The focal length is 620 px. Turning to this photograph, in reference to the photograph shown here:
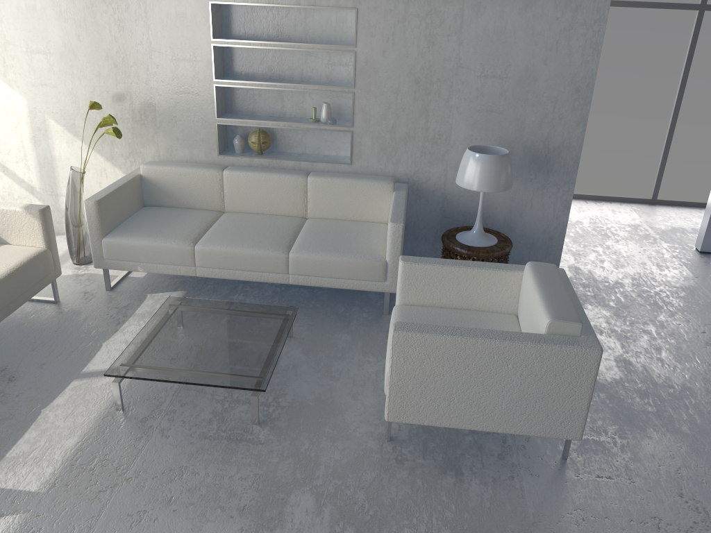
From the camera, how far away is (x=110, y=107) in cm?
421

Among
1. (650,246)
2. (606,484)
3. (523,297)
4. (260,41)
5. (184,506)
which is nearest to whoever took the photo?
(184,506)

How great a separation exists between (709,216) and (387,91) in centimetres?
269

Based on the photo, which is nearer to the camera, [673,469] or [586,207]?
[673,469]

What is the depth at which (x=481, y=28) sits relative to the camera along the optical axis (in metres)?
3.76

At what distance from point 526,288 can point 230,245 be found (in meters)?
1.76

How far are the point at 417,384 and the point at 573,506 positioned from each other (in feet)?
2.47

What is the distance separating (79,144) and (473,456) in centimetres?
343

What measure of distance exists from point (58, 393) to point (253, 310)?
101 centimetres

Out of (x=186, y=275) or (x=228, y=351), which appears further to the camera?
(x=186, y=275)

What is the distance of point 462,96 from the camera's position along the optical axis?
3.93m

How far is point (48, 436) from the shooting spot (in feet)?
8.61

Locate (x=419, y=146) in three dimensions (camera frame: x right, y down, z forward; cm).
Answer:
(43, -80, 409)

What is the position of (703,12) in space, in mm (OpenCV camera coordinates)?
(2926, -2143, 5185)

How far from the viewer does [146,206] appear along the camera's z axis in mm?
4239

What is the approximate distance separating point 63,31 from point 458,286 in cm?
310

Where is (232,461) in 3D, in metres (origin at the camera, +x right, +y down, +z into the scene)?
(-0.50, 0.80, 2.53)

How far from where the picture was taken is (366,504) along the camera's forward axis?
2.35 meters

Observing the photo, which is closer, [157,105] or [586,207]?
[157,105]

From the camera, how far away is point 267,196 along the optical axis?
161 inches

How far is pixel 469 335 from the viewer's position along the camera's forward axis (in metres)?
2.36

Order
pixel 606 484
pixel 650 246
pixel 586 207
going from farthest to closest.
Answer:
pixel 586 207 → pixel 650 246 → pixel 606 484

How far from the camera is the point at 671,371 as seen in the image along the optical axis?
3267 mm
